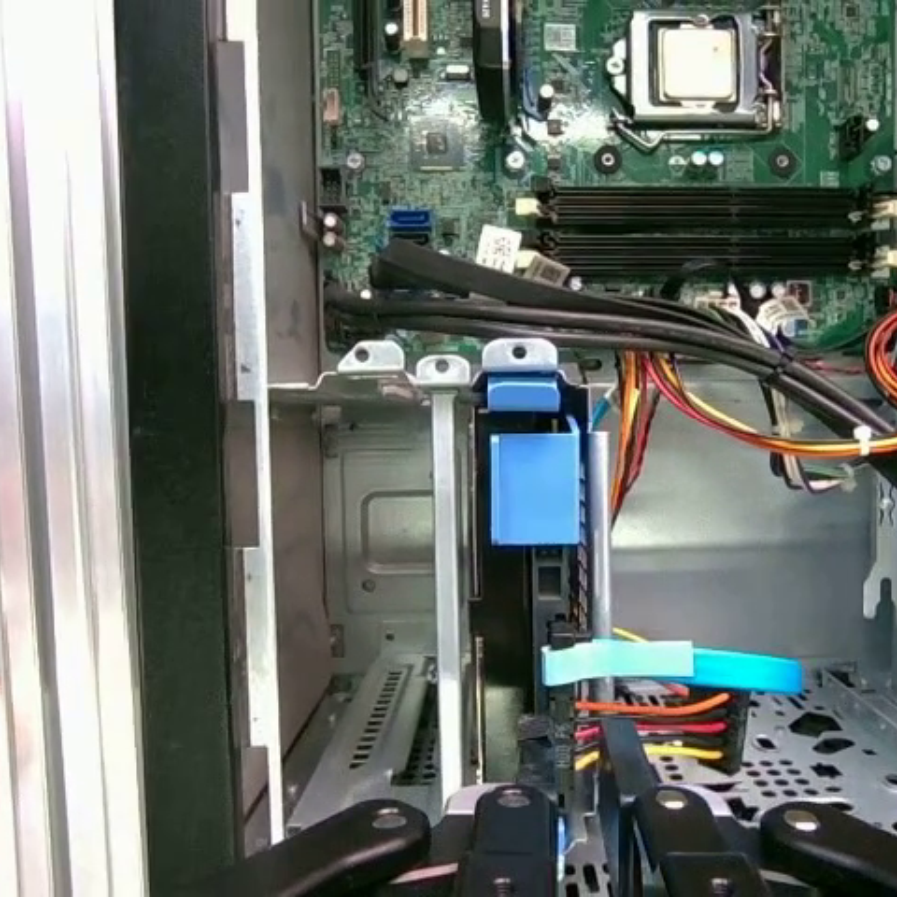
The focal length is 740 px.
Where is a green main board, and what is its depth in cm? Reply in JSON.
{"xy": [838, 45], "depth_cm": 31.4}
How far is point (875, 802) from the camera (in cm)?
23.0
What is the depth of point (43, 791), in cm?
32.5
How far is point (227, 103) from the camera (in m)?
0.154
